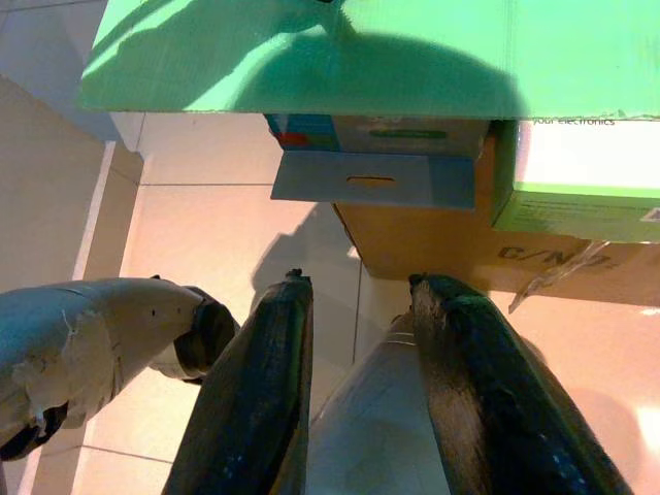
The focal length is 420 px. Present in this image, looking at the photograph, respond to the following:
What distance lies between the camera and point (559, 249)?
398mm

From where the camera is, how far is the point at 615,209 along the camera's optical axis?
0.182m

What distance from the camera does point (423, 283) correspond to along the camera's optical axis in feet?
0.311

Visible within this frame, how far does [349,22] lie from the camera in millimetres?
205

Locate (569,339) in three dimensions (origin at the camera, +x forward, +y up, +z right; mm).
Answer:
(656, -144, 380)

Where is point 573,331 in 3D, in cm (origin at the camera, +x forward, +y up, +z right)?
(65.7, -13.1, 38.8)

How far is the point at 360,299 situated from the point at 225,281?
0.274 metres

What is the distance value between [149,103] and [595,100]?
8.44 inches

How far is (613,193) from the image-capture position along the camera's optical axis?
0.559 feet

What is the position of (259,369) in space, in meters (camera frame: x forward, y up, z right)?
(0.062, -0.018, -0.012)

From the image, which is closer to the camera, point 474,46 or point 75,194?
point 474,46

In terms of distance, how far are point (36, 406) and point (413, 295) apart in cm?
21.2

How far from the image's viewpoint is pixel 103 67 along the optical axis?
0.226m

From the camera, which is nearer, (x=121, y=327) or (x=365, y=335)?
(x=121, y=327)

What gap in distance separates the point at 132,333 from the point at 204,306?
0.411ft

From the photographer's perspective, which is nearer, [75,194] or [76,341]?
[76,341]

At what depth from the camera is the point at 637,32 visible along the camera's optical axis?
17.4cm

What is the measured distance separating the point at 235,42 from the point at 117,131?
889 mm

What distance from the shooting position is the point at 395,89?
0.192 meters

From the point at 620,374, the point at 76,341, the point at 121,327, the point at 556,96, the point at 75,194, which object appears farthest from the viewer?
the point at 75,194

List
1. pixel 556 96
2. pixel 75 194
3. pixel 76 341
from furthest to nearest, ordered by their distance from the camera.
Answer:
pixel 75 194, pixel 76 341, pixel 556 96

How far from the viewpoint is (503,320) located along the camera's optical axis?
0.244 ft

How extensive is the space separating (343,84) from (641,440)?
2.347ft
